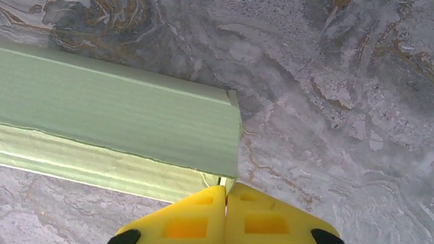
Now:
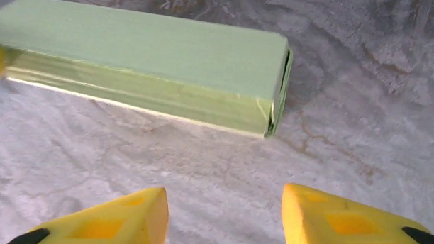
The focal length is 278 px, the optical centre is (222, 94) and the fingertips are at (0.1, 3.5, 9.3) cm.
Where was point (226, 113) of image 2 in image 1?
[170, 188]
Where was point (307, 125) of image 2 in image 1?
[254, 156]
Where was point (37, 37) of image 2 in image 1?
out of view
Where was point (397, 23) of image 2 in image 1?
[344, 60]
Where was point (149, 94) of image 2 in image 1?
[82, 164]
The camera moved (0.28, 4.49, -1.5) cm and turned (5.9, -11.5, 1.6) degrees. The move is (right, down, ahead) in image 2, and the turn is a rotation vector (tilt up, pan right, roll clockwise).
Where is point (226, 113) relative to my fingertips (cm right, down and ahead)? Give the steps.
Same point in image 1: (170, 188)
Lens distortion: small
With the camera's turn undone = (170, 188) rotated by (-5.9, 11.5, -1.6) degrees = (229, 220)
Shift in y = 220 - 113 = 107 px
Pixels from centre = 220 - 94 = 126 px
Depth = (focal length * move down - pixels from centre * move ahead) / shift = (278 * 4.49 - 126 * (-1.5)) / 107 = (1248.22 - (-189)) / 107 = 1437.22 / 107 = 13.4 cm
Right of the camera = (x - centre x) * depth / focal length = (226 - 222) * 13.4 / 278 = 0.2 cm
Down from the camera = (y - centre y) * depth / focal length = (113 - 94) * 13.4 / 278 = 0.9 cm
Offset = (right, down, depth) - fingertips = (0.2, 0.9, 13.4) - (0.1, 3.5, 9.3) = (0.1, -2.6, 4.1) cm
Between the fingers? no
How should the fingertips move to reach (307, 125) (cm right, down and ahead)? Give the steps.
Same point in image 1: (254, 156)
Lens distortion: small
With the camera's turn undone = (254, 156) rotated by (-5.9, 11.5, -1.6) degrees = (317, 189)
Shift in y = 189 - 125 = 64 px
Pixels from centre = 189 - 94 = 95 px
Depth = (focal length * move down - pixels from centre * move ahead) / shift = (278 * 4.49 - 95 * (-1.5)) / 64 = (1248.22 - (-142.5)) / 64 = 1390.72 / 64 = 21.7 cm
Right of the camera = (x - centre x) * depth / focal length = (307 - 222) * 21.7 / 278 = 6.6 cm
Down from the camera = (y - centre y) * depth / focal length = (125 - 94) * 21.7 / 278 = 2.4 cm
Offset = (right, down, depth) - fingertips = (6.6, 2.4, 21.7) - (0.1, 3.5, 9.3) = (6.5, -1.1, 12.4) cm
Between the fingers? no
